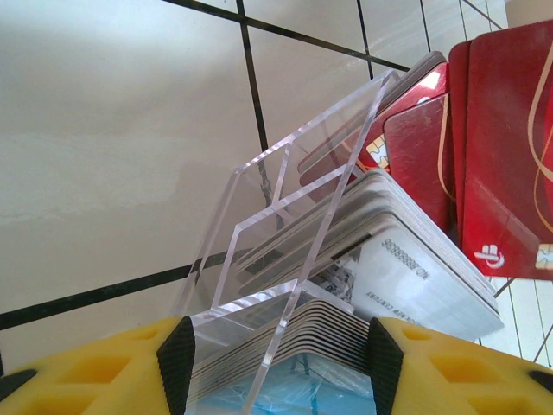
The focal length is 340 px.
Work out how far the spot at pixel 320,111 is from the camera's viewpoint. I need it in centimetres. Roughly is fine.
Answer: 18 cm
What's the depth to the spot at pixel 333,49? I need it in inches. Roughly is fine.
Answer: 8 in
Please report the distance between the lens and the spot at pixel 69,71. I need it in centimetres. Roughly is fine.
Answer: 10 cm
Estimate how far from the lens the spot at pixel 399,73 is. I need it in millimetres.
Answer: 240 mm
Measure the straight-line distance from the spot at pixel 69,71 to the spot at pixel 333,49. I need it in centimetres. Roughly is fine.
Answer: 14 cm
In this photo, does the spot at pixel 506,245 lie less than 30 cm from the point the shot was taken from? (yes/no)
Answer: yes
